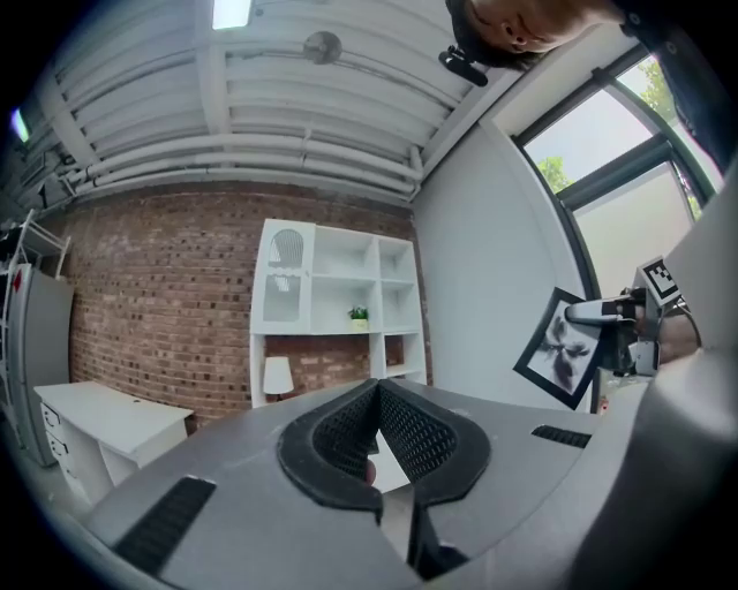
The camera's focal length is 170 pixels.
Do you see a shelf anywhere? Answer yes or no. yes
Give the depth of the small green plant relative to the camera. 1.15 meters
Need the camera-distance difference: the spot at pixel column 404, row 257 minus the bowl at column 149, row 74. not in frame
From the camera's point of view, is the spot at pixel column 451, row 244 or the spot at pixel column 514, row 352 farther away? the spot at pixel column 451, row 244
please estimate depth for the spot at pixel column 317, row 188 1.46 meters
